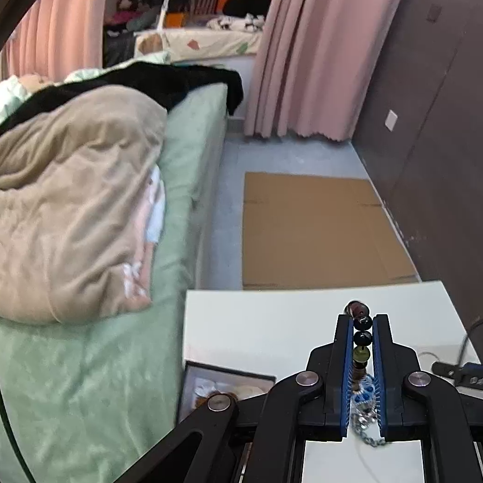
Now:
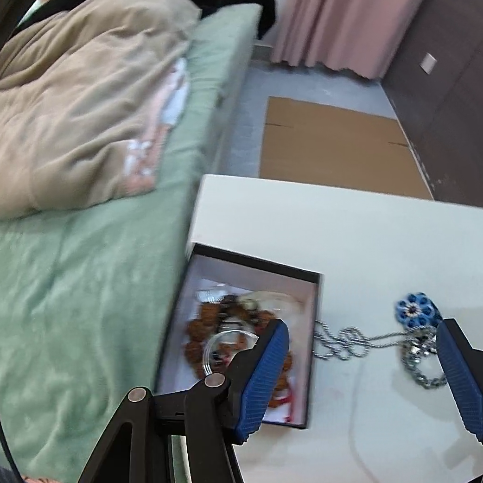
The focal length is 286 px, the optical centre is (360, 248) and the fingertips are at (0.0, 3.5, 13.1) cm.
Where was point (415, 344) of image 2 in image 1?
[361, 415]
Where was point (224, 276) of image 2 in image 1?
[211, 378]
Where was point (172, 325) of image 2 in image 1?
[180, 412]
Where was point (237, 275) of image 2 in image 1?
[220, 377]
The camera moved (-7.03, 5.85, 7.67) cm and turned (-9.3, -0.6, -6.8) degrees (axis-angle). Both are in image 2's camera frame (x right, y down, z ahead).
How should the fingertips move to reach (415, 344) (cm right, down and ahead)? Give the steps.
Match in image 1: (361, 415)
Lens distortion: too large to triangulate
Depth ≈ 27.1 cm
Right of the camera ≈ 5.5 cm
Down from the camera ≈ 9.6 cm
From the fingertips = (right, down, depth) − fingertips = (5.5, 9.6, 27.1) − (0.0, 3.5, 13.1) = (5.5, 6.1, 14.0) cm
Between the fingers? no
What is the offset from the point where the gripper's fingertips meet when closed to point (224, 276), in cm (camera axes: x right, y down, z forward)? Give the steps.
Match in image 1: (211, 378)
Lens distortion: too large to triangulate
Depth ≈ 21.9 cm
Right of the camera ≈ -11.4 cm
Down from the camera ≈ 2.4 cm
From the fingertips = (right, down, depth) − fingertips = (-11.4, 2.4, 21.9) − (0.0, 3.5, 13.1) = (-11.4, -1.1, 8.8) cm
Between the fingers? no
